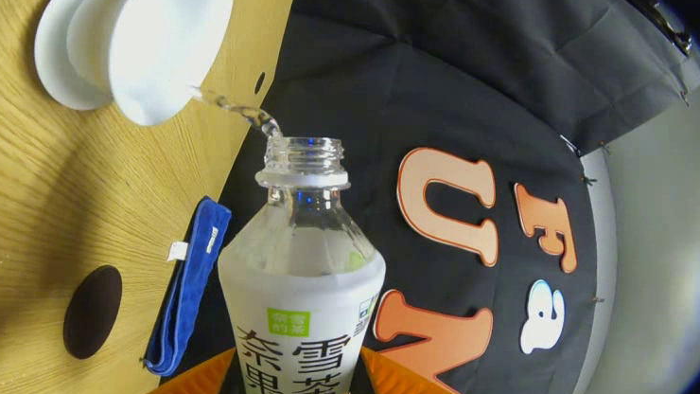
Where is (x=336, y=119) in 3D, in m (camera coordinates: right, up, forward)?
(-0.026, 0.199, 0.673)

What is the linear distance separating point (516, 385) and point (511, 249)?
410mm

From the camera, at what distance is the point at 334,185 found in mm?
94

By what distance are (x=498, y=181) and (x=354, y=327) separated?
2.676 feet

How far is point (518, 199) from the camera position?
0.788 metres

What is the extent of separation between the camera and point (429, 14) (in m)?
0.673

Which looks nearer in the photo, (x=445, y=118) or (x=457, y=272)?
(x=457, y=272)

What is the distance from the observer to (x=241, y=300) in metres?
0.084

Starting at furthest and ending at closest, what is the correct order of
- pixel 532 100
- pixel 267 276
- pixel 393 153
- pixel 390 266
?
pixel 532 100
pixel 393 153
pixel 390 266
pixel 267 276

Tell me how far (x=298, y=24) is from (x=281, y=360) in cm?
84.8

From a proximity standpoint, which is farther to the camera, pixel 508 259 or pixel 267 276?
pixel 508 259

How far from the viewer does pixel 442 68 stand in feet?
2.719

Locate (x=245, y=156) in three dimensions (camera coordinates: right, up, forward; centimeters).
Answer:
(-21.1, 9.6, 59.2)

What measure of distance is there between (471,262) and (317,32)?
75.0cm

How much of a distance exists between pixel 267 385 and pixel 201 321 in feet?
1.516

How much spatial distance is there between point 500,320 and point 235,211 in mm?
664

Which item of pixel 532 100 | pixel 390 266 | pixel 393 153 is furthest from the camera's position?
pixel 532 100

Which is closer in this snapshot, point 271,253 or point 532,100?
point 271,253

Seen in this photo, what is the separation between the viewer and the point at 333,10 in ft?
2.191

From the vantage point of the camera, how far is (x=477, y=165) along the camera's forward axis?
772 millimetres

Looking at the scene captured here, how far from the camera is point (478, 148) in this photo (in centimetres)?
80.0

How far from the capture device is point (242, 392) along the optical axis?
0.100m

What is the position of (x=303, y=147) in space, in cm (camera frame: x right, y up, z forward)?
(-1.4, 1.8, 9.2)
